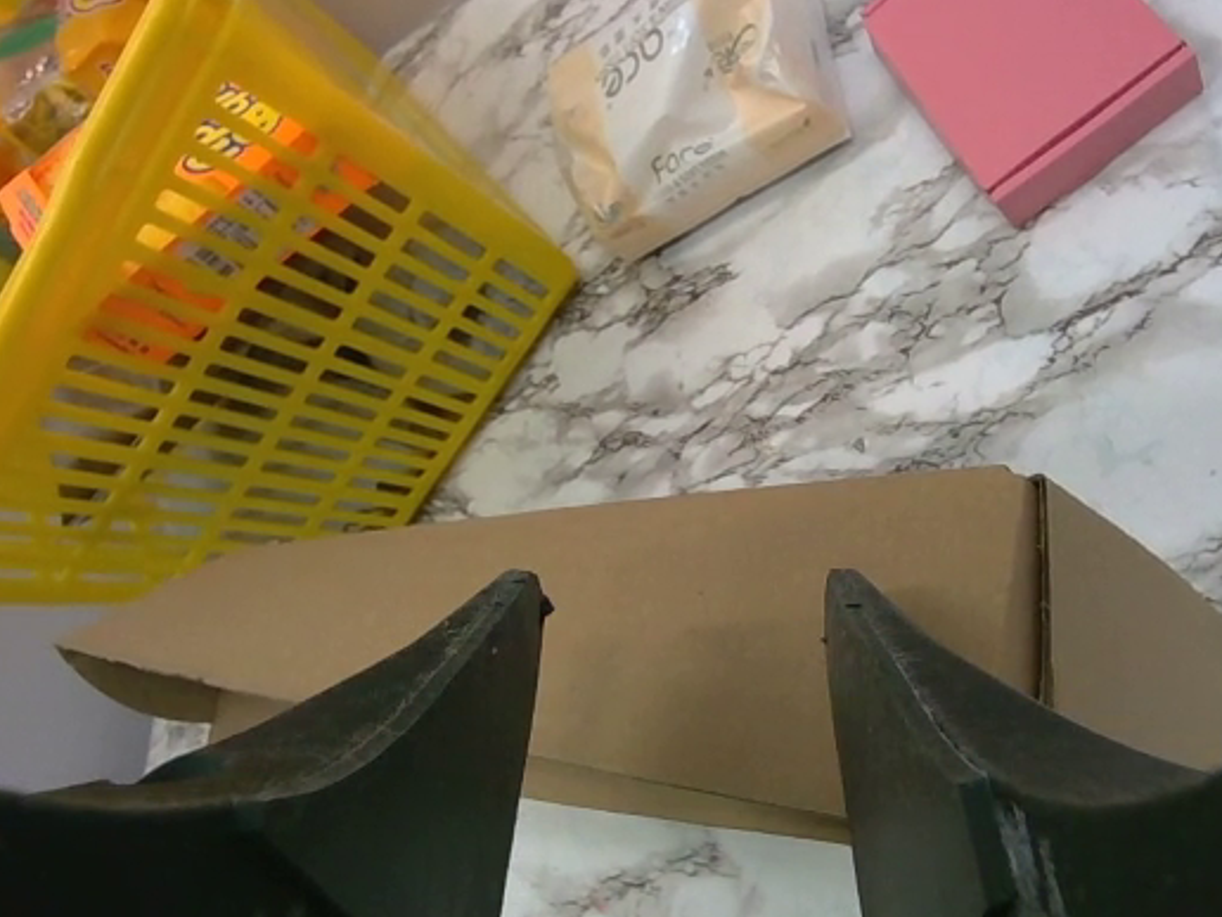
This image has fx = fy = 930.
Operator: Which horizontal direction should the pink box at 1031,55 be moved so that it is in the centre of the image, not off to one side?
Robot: left
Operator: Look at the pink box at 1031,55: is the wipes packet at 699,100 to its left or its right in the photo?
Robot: left
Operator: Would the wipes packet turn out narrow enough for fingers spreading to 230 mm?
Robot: yes
